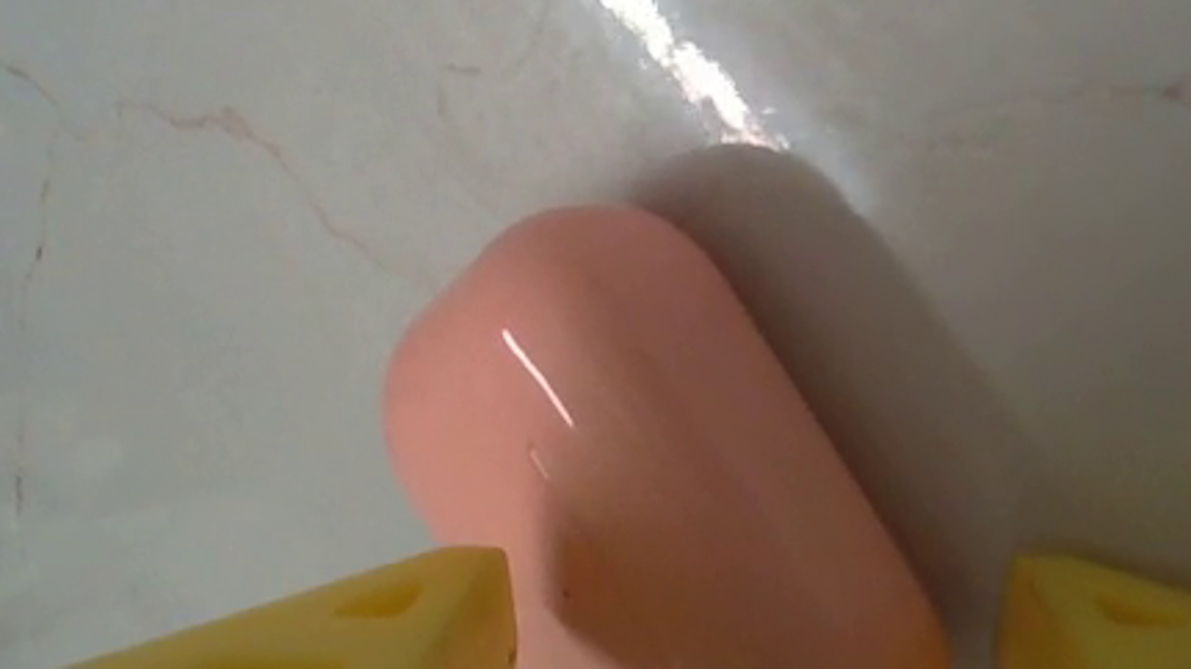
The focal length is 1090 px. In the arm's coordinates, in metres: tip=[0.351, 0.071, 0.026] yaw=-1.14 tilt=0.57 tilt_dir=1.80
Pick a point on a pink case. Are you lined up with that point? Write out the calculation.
Pink case: at (664, 515)
Going straight down, the gripper lands at: (756, 598)
Error right in the picture ≈ -0.003 m
Error up in the picture ≈ 0.012 m
Picture right, in the arm's axes = (cos(yaw), sin(yaw)) = (cos(-1.14), sin(-1.14)) = (0.418, -0.909)
Picture up, in the arm's axes = (-sin(yaw), cos(yaw)) = (0.909, 0.418)
Move = error right × picture right + error up × picture up = -0.003 × (0.418, -0.909) + 0.012 × (0.909, 0.418) = (0.010, 0.008) m
Goal = tip + move = (0.351, 0.071) + (0.010, 0.008) = (0.361, 0.079) m
Distance to move = √(0.010² + 0.008²) = 0.013 m
Lined up (within 0.02 m)? 0.013 < 0.02, so yes
